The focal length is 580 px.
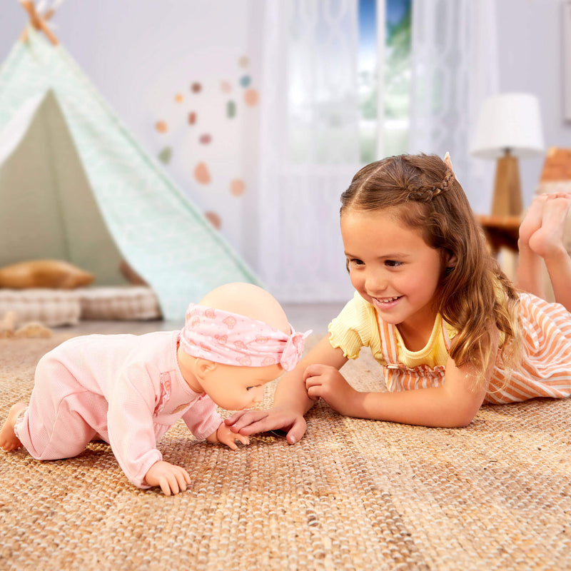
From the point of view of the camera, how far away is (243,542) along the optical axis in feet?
1.58

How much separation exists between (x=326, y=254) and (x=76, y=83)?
1494 millimetres

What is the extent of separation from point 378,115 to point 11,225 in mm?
1928

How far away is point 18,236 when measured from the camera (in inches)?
103

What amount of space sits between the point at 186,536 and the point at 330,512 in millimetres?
132

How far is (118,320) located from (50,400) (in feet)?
5.44

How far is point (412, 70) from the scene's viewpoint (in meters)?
3.05

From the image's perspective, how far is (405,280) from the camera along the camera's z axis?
2.42 ft

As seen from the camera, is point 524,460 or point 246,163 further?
point 246,163

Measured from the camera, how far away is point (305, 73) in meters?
3.08

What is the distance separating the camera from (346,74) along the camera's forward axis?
10.1ft

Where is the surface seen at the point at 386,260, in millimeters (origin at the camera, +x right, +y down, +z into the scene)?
(128, -31, 741)

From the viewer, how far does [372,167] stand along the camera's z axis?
2.56 ft

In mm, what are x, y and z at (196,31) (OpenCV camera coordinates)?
(-488, -1392, 3201)

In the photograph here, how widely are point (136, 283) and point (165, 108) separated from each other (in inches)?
44.4

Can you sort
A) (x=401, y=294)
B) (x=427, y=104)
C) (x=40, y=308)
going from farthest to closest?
(x=427, y=104) > (x=40, y=308) > (x=401, y=294)

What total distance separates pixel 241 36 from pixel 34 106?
128 centimetres

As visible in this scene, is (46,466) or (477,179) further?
(477,179)

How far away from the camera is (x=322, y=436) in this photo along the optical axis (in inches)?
30.5

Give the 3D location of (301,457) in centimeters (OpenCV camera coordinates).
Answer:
(2, 20, 69)

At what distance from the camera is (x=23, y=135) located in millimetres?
2469

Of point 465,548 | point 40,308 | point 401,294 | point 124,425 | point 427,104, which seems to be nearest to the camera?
point 465,548
